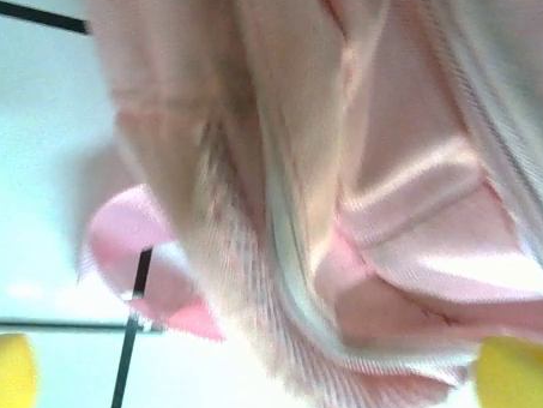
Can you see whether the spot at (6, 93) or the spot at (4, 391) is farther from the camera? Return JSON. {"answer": "spot at (6, 93)"}
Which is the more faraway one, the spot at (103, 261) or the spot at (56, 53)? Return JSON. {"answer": "spot at (103, 261)"}
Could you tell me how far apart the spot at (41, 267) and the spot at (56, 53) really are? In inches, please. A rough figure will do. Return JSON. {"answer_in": 3}
